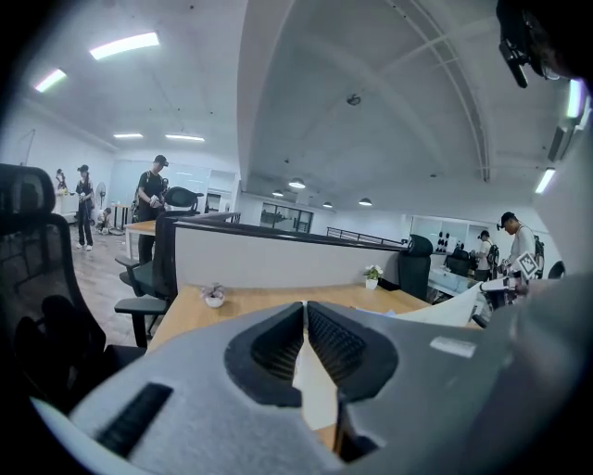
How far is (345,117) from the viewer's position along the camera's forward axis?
2.456 meters

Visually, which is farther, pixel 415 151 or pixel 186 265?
pixel 415 151

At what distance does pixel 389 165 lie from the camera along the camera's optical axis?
386.8cm

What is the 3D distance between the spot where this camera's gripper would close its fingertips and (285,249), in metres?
0.529

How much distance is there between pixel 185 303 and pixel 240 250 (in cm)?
28.7

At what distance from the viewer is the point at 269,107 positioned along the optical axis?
2410 millimetres

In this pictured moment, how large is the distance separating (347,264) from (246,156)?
284.0 cm

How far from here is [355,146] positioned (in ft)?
11.173

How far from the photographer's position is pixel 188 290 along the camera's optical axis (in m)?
0.439

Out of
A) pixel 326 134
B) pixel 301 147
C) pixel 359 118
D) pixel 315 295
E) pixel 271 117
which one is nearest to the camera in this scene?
pixel 315 295

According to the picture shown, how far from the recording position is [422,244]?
956mm

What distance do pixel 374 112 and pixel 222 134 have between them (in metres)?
4.427

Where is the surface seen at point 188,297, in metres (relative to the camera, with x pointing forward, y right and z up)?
(0.402, -0.415, -0.228)

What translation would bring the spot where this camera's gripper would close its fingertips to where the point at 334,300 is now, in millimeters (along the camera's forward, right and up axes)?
(506, 141, -254)

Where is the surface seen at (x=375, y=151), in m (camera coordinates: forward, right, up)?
(3.403, 2.105, 2.394)

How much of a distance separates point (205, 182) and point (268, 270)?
203.88 inches

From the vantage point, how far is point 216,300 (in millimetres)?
392

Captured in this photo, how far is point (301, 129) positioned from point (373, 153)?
7.157ft

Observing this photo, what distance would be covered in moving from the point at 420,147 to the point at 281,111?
3532 mm

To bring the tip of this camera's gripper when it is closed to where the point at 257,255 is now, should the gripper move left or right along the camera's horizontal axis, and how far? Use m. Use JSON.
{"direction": "left", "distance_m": 0.203}

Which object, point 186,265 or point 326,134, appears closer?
point 186,265

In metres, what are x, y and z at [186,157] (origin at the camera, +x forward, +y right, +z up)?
(3.652, -4.003, 2.693)

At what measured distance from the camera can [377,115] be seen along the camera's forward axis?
2.150 metres

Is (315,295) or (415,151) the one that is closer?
(315,295)

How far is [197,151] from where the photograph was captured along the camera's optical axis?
148.24 inches

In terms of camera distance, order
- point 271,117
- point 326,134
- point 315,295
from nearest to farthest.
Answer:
point 315,295, point 271,117, point 326,134

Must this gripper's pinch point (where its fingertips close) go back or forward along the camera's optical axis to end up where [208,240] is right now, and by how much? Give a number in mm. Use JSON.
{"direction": "forward", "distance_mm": 382}
